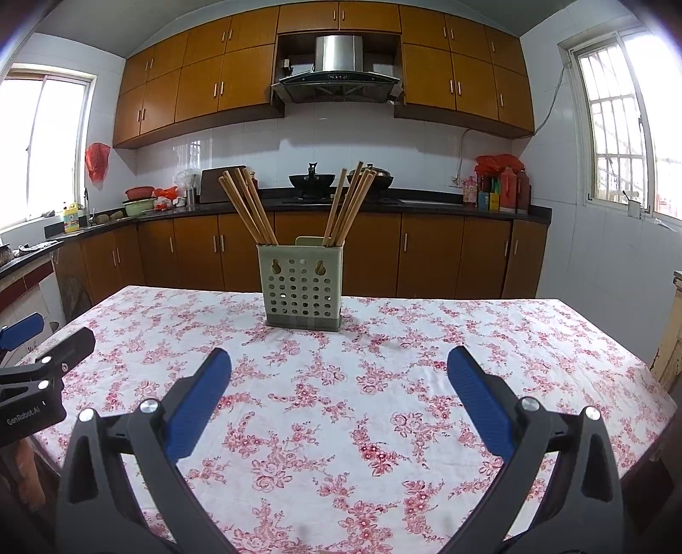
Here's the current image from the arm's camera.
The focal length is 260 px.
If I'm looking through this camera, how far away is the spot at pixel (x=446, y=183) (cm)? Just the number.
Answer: 193.1
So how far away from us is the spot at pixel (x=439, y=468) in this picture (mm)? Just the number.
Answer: 182
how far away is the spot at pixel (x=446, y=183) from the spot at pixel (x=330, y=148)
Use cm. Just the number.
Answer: 97.9
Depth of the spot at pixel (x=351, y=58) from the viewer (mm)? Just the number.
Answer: 1369
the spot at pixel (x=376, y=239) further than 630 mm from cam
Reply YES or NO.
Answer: YES.
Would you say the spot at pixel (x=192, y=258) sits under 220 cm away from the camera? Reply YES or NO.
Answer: YES.
